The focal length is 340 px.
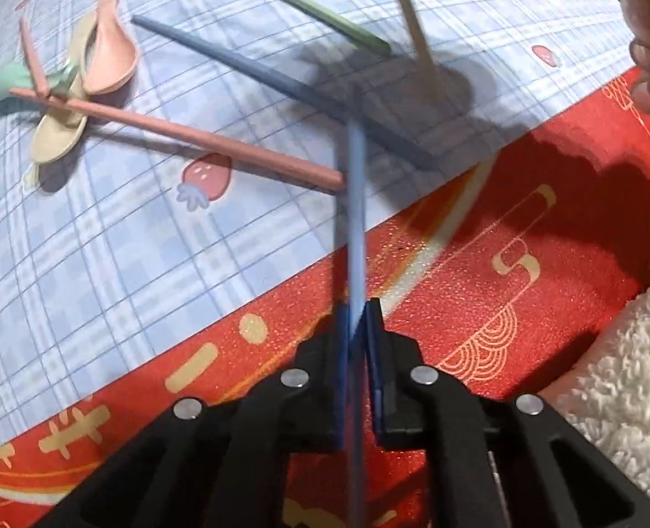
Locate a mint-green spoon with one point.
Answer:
(5, 83)

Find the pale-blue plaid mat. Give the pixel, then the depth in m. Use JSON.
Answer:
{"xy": [77, 272], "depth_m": 0.133}

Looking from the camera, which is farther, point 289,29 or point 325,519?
point 289,29

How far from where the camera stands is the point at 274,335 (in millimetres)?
136

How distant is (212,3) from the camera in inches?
6.80

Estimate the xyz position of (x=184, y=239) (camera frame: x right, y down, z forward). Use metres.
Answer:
(-0.062, -0.010, 0.141)

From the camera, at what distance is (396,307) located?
0.141 metres

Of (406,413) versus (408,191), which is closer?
(406,413)

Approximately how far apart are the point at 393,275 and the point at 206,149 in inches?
4.11

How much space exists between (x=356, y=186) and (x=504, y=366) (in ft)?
0.354

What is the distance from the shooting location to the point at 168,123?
137 millimetres

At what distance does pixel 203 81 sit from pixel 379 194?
114mm

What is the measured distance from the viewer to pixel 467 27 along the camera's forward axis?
183mm

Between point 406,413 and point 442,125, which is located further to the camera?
point 442,125

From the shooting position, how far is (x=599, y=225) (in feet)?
0.515

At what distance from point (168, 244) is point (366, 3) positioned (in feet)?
0.647

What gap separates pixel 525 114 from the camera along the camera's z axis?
0.556 ft

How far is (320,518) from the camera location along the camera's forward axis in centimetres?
11.9

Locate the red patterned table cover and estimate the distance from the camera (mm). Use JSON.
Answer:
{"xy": [520, 261], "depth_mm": 149}

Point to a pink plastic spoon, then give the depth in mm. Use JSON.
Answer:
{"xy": [112, 44], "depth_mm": 145}

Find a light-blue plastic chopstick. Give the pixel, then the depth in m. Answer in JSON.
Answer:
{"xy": [355, 228], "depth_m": 0.139}

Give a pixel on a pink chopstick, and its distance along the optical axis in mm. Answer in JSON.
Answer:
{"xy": [199, 139], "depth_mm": 139}

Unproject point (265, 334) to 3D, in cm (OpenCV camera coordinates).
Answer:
(-2.4, 2.9, 13.5)
